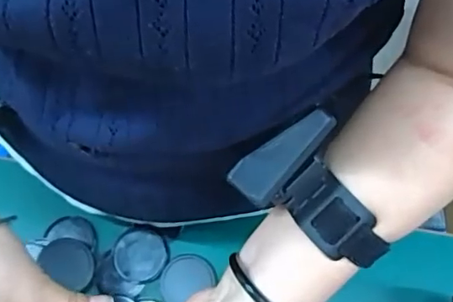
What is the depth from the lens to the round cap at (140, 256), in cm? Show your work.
Edges: (112, 256), (169, 256)
True size across the view ≈ 5.3 cm
Apparent size = 169 − 112 = 57 px
Focal length ≈ 530 px
Depth = focal length × true size / apparent size = 530 × 5.3 / 57 = 49.3 cm
